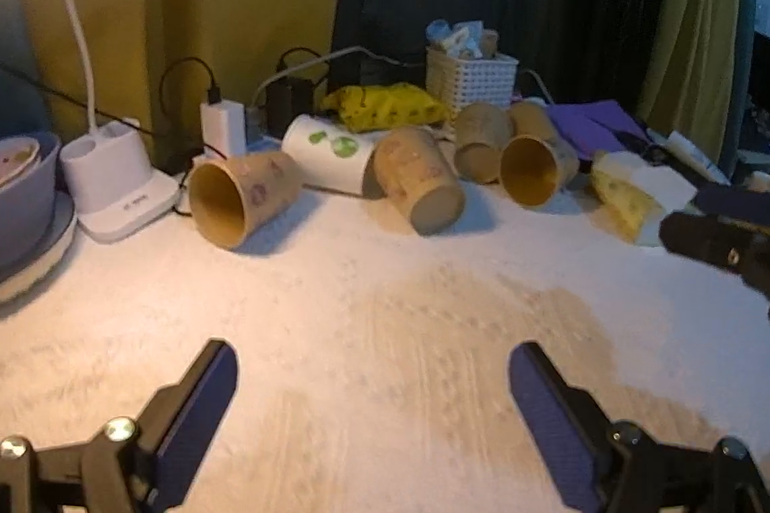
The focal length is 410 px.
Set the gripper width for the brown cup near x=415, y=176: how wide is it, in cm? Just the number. 5.9
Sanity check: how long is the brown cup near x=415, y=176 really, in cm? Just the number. 10.0
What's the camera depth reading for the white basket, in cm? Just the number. 48.3
